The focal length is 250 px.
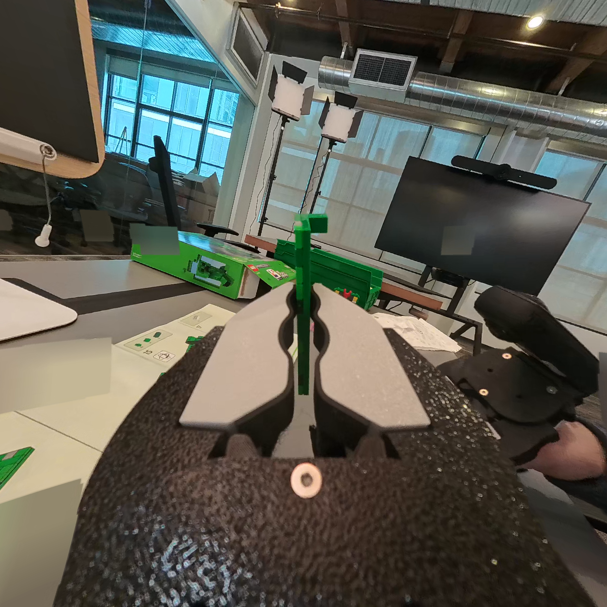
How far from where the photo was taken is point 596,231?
10.986ft

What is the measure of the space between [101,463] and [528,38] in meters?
4.158

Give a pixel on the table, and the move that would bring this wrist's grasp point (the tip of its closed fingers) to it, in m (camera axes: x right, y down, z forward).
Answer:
(98, 289), offset (-0.305, -0.013, 0.236)

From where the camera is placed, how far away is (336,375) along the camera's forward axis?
7.6 centimetres

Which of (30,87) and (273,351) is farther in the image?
(30,87)

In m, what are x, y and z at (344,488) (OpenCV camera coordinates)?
(0.008, 0.035, 0.049)

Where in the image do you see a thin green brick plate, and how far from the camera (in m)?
(303, 312), 0.122 m

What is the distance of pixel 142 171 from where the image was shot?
3.319 m

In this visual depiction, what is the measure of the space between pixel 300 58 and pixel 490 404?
15.561 feet

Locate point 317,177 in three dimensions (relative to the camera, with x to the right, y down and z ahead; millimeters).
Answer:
(228, -2080, 4215)

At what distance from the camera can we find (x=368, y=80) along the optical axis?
117.20 inches

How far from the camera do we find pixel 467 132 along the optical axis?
356.9 centimetres

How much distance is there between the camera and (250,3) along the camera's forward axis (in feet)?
9.301

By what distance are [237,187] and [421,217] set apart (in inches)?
114.85

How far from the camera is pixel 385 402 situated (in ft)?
0.226

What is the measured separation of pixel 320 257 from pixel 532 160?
4.208 meters

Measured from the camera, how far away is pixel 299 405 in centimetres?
26.6

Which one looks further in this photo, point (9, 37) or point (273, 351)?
point (9, 37)

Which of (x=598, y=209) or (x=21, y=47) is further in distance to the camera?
(x=598, y=209)
